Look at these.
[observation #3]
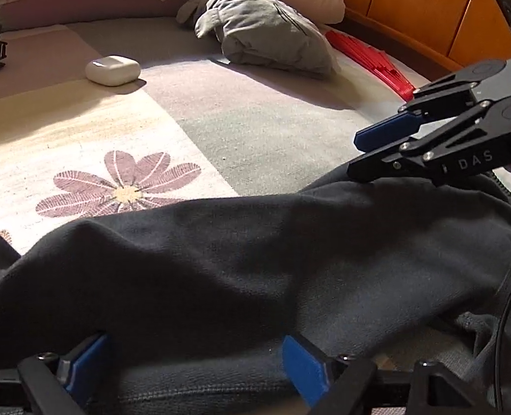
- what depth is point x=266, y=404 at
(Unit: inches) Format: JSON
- {"estimate_in": 5.2}
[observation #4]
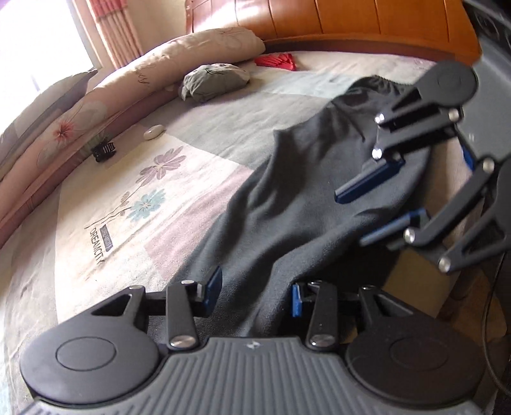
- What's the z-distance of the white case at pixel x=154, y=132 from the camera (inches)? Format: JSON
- {"estimate_in": 20.8}
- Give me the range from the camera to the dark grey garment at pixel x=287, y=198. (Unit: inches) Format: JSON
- {"estimate_in": 9.5}
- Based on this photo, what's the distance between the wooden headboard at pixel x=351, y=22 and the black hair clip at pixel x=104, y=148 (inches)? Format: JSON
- {"estimate_in": 37.1}
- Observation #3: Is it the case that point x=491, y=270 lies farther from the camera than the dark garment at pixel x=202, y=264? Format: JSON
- {"estimate": true}
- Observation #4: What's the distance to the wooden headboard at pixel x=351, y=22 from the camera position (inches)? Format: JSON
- {"estimate_in": 23.8}
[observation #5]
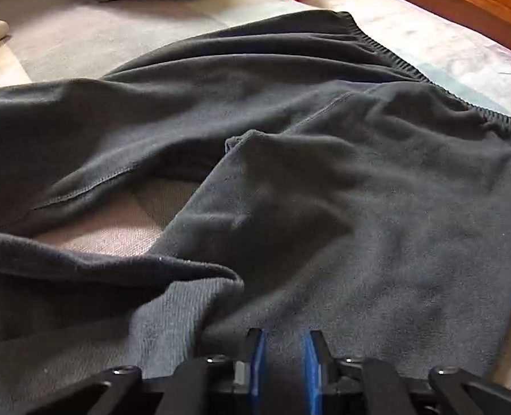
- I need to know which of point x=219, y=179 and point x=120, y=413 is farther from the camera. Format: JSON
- {"estimate": "point x=219, y=179"}
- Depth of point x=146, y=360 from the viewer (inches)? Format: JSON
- {"estimate_in": 5.1}
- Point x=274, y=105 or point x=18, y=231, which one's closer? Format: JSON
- {"estimate": "point x=18, y=231"}
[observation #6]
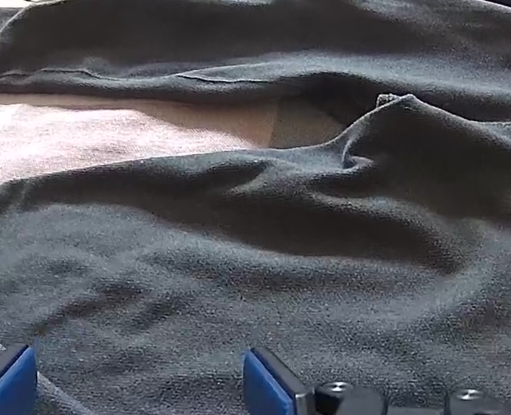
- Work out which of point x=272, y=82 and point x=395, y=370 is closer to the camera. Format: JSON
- {"estimate": "point x=395, y=370"}
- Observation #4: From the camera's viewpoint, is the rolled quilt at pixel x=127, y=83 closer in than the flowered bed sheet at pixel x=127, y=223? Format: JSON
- {"estimate": false}
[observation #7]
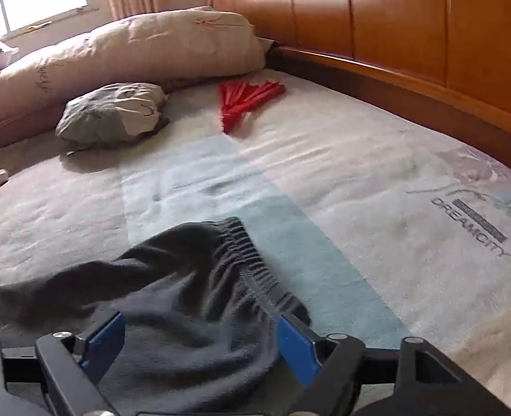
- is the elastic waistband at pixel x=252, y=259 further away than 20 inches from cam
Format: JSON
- {"estimate": false}
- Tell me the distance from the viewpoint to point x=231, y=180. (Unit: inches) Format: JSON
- {"estimate_in": 16.6}
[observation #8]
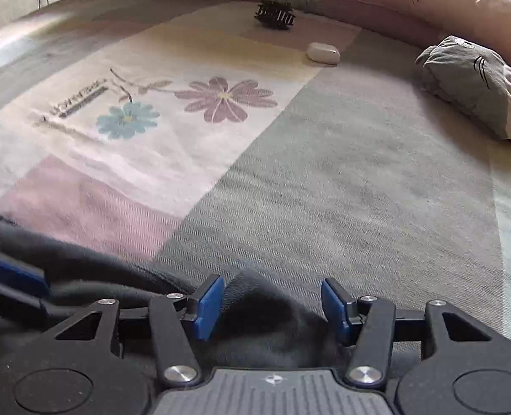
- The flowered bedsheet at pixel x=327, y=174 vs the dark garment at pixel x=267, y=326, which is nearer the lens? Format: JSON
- {"estimate": "dark garment"}
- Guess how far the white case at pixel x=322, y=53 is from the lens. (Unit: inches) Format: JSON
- {"estimate_in": 16.0}
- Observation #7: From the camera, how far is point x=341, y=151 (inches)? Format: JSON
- {"estimate_in": 18.0}
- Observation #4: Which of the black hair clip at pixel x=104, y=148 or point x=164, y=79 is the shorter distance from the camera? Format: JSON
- {"estimate": "black hair clip at pixel x=104, y=148"}
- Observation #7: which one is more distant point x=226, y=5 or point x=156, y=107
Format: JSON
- {"estimate": "point x=226, y=5"}
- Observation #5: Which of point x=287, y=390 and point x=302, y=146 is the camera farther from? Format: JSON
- {"estimate": "point x=302, y=146"}
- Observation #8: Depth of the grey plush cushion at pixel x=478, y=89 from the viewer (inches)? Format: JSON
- {"estimate_in": 12.3}
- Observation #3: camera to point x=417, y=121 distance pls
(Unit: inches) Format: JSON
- {"estimate_in": 9.8}
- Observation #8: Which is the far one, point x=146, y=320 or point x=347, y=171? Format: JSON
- {"estimate": "point x=347, y=171"}
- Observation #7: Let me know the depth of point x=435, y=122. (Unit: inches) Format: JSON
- {"estimate_in": 20.2}
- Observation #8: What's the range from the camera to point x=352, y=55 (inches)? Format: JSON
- {"estimate_in": 17.8}
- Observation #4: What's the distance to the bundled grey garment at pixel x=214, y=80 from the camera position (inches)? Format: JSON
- {"estimate_in": 22.2}
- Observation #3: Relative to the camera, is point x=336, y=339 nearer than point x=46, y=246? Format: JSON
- {"estimate": false}
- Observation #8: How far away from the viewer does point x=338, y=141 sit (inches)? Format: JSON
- {"estimate_in": 11.2}
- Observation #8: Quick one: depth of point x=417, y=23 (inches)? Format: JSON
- {"estimate_in": 20.2}
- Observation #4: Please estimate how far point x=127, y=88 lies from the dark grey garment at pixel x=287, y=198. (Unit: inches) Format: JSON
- {"estimate_in": 28.6}
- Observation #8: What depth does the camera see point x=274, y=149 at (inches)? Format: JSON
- {"estimate_in": 10.6}
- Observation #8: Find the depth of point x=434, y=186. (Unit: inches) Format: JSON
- {"estimate_in": 9.9}
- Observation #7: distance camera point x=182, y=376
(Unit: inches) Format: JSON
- {"estimate_in": 7.7}
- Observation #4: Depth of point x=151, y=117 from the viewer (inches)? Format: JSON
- {"estimate_in": 27.6}
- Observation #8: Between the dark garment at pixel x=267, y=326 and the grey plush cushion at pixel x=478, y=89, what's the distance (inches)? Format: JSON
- {"estimate_in": 15.4}
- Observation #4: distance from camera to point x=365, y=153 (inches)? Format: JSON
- {"estimate_in": 10.3}
